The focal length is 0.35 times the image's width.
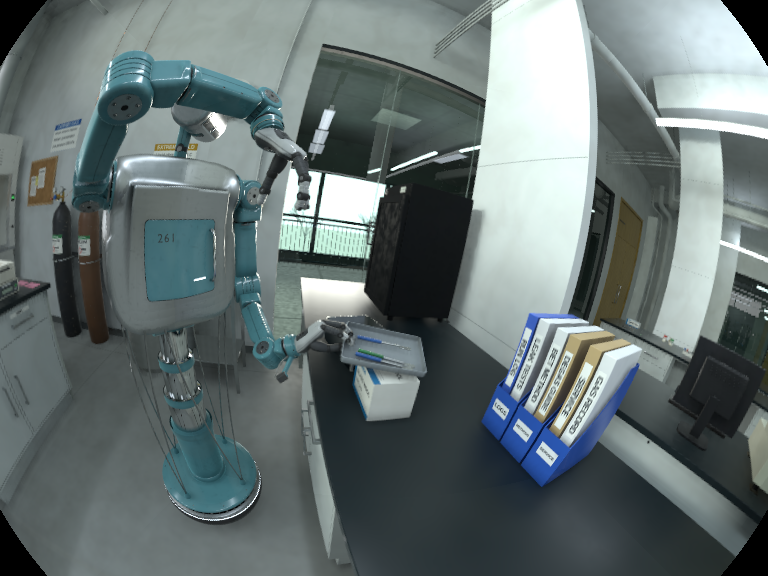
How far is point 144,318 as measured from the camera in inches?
17.42

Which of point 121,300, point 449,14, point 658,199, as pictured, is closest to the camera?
point 121,300

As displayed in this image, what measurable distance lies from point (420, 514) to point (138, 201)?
0.847 m

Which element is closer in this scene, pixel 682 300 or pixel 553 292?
pixel 553 292

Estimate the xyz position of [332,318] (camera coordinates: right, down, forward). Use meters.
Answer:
(-0.199, 0.118, 1.017)

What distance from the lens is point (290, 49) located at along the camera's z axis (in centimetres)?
153.1

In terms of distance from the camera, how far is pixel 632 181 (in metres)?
3.554

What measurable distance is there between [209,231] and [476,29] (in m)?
3.448

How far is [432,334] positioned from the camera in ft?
4.107

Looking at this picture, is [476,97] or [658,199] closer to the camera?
[476,97]

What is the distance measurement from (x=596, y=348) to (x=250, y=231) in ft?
3.087

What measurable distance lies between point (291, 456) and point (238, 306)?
135.6 centimetres

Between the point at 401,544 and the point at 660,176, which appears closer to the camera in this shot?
the point at 401,544

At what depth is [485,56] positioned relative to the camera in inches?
80.12

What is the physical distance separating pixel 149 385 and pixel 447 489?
83.37 inches

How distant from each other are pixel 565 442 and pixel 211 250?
0.959 metres

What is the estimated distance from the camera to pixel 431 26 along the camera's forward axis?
5.836 ft

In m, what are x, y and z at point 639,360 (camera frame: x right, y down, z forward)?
(2.741, 0.778, 1.853)

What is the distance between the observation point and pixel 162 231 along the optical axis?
453 millimetres

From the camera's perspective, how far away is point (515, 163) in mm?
1107

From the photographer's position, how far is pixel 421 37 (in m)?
1.804

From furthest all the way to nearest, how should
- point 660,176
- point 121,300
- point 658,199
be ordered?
point 658,199, point 660,176, point 121,300

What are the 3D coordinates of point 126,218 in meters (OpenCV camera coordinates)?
(-0.567, -0.153, 0.378)
